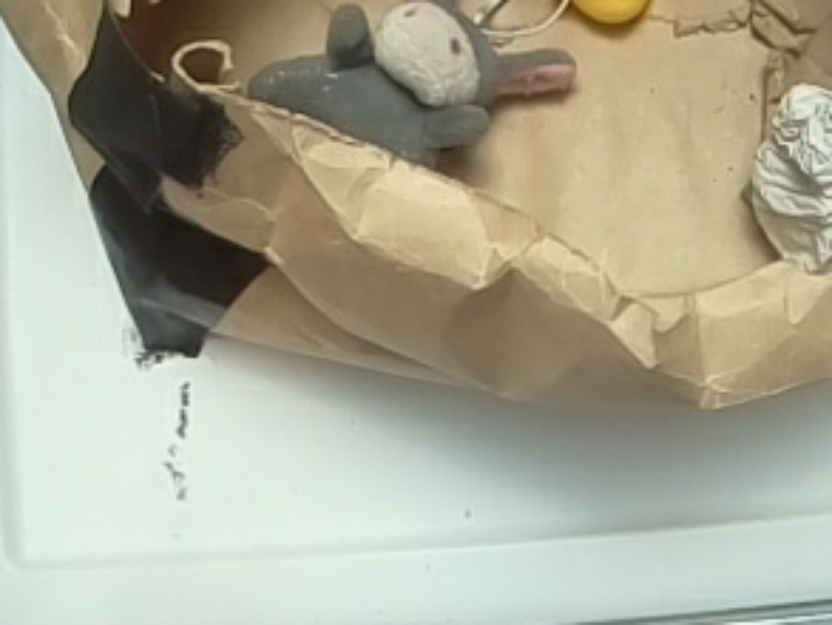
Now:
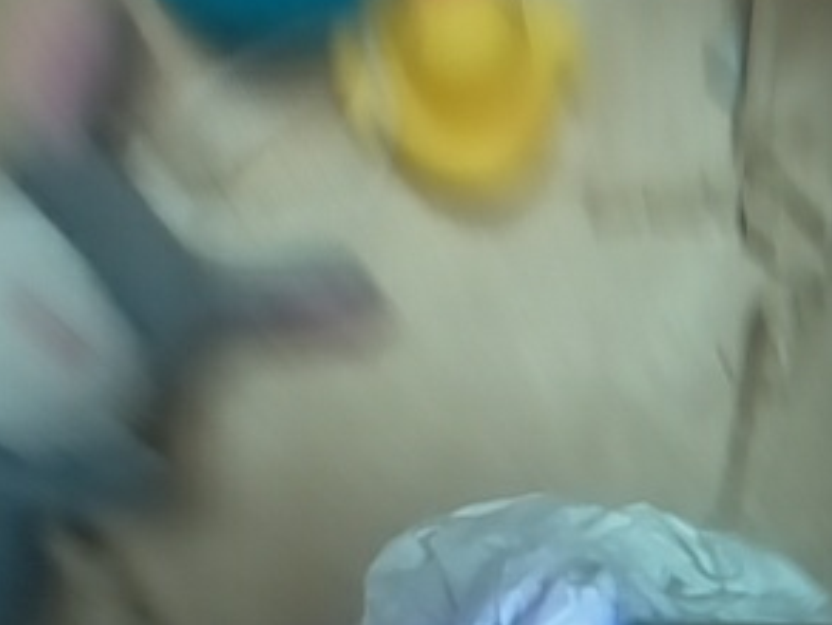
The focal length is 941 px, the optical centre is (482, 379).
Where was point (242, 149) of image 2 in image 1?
[507, 18]
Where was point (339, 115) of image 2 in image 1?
out of view
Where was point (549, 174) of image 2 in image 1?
[654, 18]
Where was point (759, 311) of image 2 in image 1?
[767, 73]
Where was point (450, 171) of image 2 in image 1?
[607, 14]
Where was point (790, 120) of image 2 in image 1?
out of view
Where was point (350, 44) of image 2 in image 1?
out of view
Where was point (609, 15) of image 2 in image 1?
out of view
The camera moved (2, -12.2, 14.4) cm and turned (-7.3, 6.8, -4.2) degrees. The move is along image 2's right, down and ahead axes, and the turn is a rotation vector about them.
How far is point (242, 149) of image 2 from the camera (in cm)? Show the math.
Same point in image 1: (507, 18)
Lens distortion: small
With the camera's turn undone = (507, 18) rotated by (7.3, -6.8, 4.2) degrees = (426, -130)
Disparity in y = -130 − 149 = -279 px
Pixels from centre = -130 − 379 = -509 px
Depth = (focal length × move down − pixels from centre × move ahead) / disparity = (941 × (-12.2) − (-509) × 14.4) / (-279) = (-11480.2 − (-7329.6)) / (-279) = -4150.6 / (-279) = 14.9 cm
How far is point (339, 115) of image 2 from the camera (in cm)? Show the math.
Same point in image 1: out of view, so can't triangulate
Depth by eye ≈ 14.7 cm
